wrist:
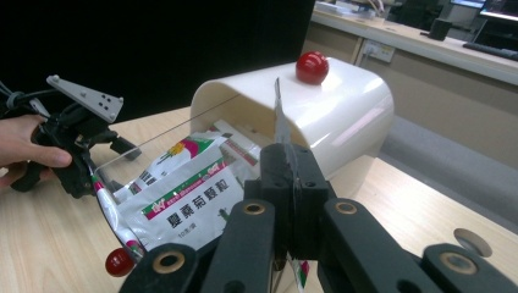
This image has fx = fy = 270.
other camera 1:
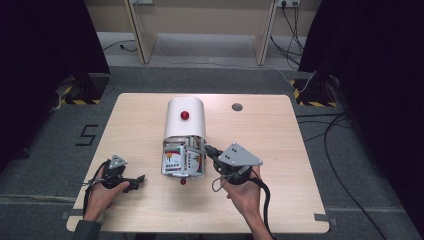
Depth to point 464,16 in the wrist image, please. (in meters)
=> 3.554
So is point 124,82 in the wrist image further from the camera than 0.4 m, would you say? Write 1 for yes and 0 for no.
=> 1
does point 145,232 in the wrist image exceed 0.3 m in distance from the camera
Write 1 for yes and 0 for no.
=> 0
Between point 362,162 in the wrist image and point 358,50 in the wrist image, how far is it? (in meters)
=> 1.513
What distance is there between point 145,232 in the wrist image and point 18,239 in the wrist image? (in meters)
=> 0.246
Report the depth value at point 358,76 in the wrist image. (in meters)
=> 0.243
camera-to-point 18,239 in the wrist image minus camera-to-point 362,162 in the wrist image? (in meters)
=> 0.047
